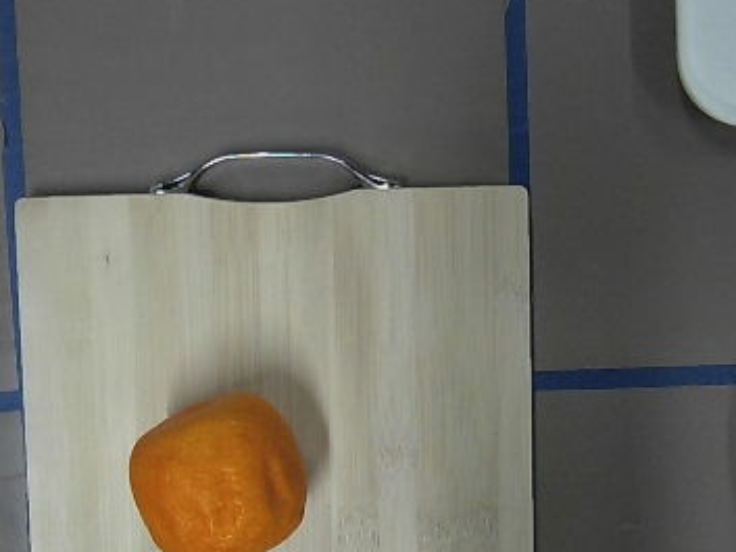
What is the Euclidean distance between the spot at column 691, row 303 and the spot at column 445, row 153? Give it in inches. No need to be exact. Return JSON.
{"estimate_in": 5}

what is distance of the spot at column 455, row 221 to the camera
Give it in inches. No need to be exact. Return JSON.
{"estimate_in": 18}

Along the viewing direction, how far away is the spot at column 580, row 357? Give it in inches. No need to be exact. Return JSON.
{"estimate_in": 18}

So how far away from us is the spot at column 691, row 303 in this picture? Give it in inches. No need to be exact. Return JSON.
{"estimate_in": 18}

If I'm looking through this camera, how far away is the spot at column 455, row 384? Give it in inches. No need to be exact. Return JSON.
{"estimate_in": 18}

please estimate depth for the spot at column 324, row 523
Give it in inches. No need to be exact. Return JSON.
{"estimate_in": 18}

